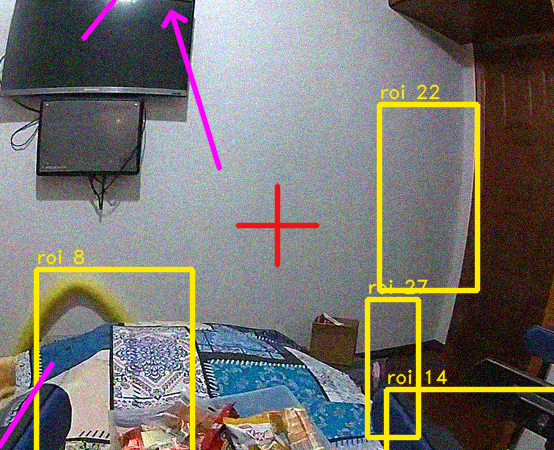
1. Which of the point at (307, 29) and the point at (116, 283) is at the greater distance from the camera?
The point at (307, 29)
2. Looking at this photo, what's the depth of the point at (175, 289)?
1.49m
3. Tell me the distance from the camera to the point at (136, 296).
1.42m
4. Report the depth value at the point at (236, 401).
0.49m
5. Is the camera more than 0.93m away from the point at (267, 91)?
Yes
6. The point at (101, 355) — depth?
0.60m
